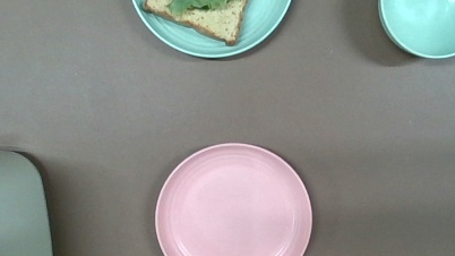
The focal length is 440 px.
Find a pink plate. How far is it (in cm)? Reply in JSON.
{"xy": [232, 207], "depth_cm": 56.9}
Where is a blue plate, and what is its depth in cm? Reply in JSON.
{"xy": [267, 5], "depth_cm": 52.4}
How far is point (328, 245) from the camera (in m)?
0.58
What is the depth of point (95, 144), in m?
0.56
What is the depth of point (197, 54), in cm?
52.4
